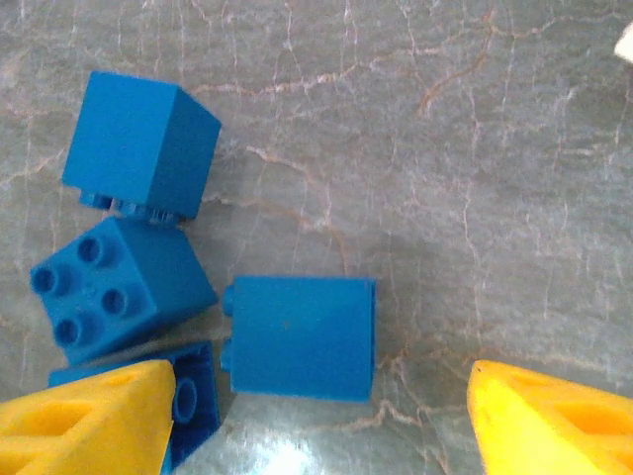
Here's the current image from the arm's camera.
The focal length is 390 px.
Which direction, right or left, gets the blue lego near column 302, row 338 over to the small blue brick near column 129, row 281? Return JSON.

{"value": "left"}

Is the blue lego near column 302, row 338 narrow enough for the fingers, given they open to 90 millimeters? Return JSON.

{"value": true}

